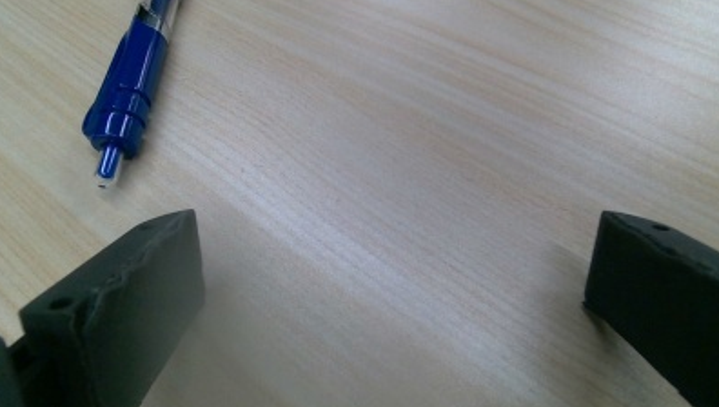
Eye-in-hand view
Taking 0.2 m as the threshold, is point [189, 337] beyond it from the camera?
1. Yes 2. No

2.

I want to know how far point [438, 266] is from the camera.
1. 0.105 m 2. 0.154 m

1.

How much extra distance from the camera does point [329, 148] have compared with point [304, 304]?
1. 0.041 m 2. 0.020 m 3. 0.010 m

2.

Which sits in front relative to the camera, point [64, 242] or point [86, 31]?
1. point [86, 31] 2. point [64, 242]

2.

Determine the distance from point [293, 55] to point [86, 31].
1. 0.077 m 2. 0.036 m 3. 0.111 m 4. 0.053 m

1.

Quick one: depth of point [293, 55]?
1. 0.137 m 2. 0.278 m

1.

